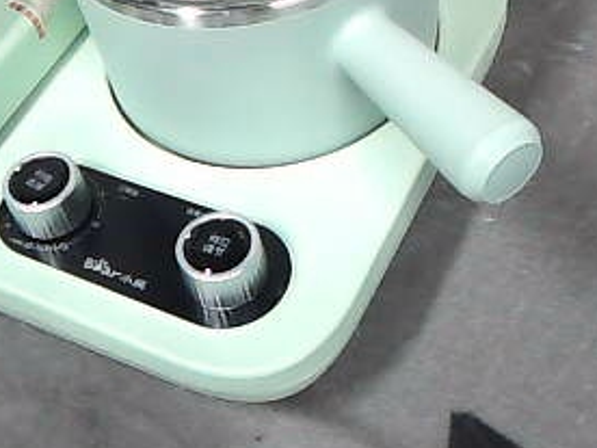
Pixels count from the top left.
Range to the steamer located at (243, 78)? Answer in centimeters. -> 36.8cm
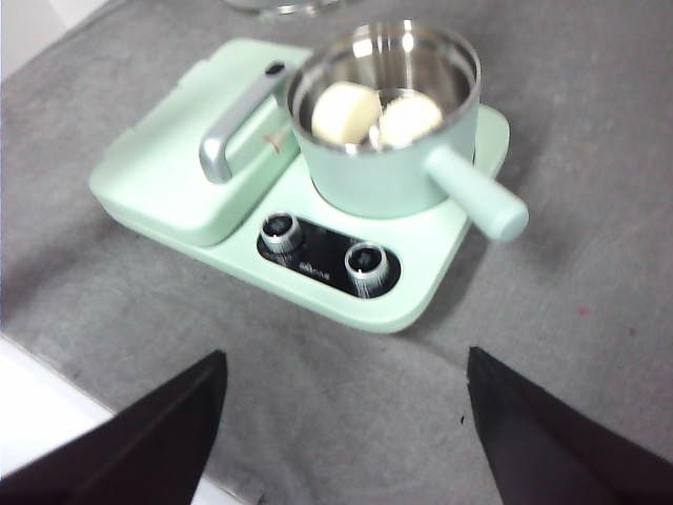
Range to the grey table located at (589, 348)? Answer in centimeters. -> 36.9cm
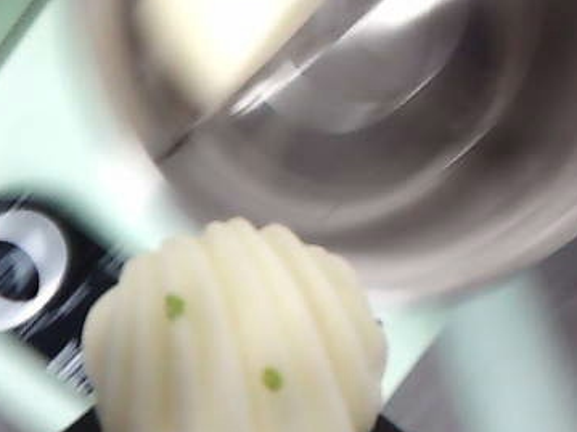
Range to the ridged bun located at (240, 405)? Answer in centimeters. -> 9.2cm
